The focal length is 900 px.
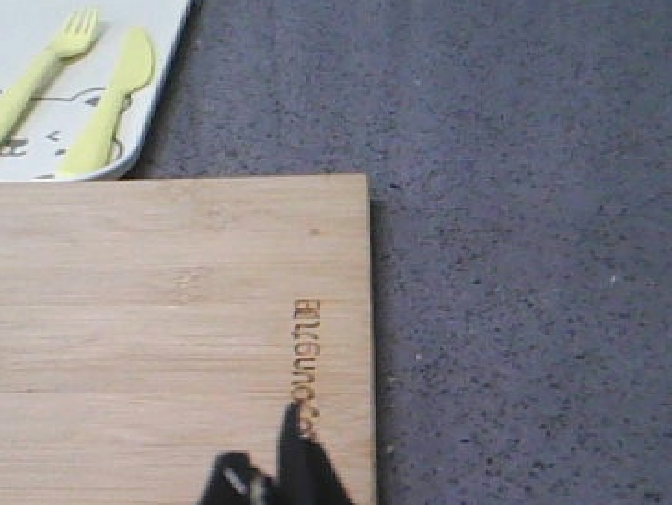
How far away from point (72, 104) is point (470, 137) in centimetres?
21.3

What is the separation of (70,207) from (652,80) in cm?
30.5

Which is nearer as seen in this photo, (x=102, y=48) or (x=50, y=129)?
(x=50, y=129)

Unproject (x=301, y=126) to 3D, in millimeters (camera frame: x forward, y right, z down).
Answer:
(470, -18, -65)

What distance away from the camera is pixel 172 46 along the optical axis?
518mm

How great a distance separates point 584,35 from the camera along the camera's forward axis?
0.534m

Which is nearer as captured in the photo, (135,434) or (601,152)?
(135,434)

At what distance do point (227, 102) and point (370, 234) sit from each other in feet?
0.525

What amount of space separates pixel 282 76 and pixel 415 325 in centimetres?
21.2

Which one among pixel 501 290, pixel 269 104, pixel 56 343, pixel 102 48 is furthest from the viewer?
pixel 102 48

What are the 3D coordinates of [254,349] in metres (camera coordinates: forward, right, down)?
(0.321, -0.029, 0.034)

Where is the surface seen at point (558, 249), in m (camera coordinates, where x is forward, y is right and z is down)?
(0.386, 0.092, -0.001)

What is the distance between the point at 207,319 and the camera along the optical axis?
0.333 m

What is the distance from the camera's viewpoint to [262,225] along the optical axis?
0.376 m

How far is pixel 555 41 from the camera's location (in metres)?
0.530

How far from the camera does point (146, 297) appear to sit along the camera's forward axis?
0.343 metres

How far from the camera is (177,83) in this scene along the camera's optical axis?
510 mm

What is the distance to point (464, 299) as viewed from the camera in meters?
0.363

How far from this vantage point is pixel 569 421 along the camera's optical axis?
0.315m

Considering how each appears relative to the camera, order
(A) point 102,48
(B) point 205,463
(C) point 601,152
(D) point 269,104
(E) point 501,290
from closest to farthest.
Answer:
(B) point 205,463
(E) point 501,290
(C) point 601,152
(D) point 269,104
(A) point 102,48

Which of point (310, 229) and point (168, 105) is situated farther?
point (168, 105)

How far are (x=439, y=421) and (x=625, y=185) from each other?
0.165 meters

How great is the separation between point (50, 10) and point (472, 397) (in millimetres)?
407
